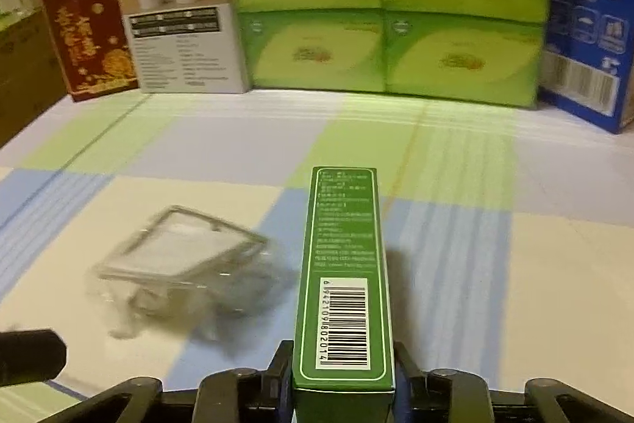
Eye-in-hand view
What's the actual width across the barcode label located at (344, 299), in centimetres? I'd put it at 1.4 centimetres.
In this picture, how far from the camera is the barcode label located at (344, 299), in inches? It's roughly 5.3 inches from the lens.
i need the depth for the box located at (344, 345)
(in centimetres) Estimated at 12.2 centimetres.
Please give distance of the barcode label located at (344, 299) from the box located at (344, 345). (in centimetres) About 1.6 centimetres.
